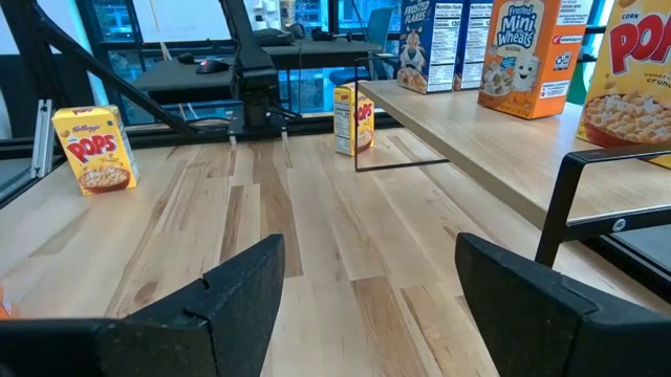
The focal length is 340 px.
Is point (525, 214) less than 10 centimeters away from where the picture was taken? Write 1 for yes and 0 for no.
0
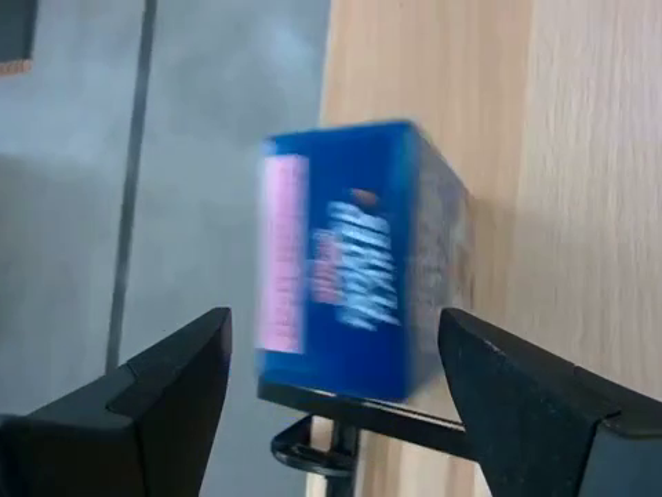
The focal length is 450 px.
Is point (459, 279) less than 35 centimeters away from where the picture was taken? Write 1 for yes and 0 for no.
1
